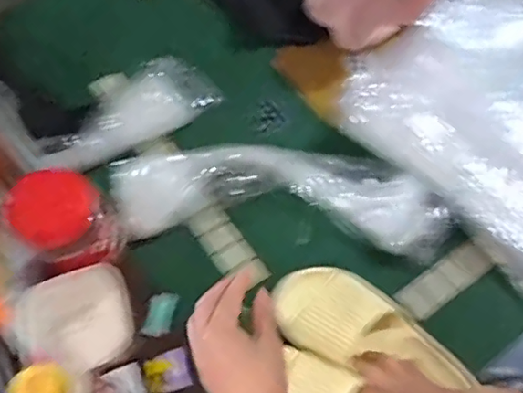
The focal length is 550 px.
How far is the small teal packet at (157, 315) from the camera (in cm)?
65.8
